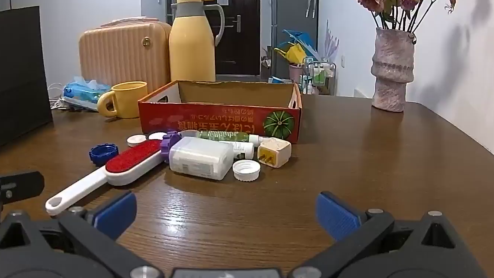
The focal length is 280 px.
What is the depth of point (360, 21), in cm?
152.3
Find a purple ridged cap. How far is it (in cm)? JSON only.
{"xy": [171, 137], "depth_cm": 43.2}
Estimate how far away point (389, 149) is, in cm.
48.2
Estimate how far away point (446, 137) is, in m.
0.521
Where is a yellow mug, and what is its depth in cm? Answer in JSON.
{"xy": [124, 95], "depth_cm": 64.9}
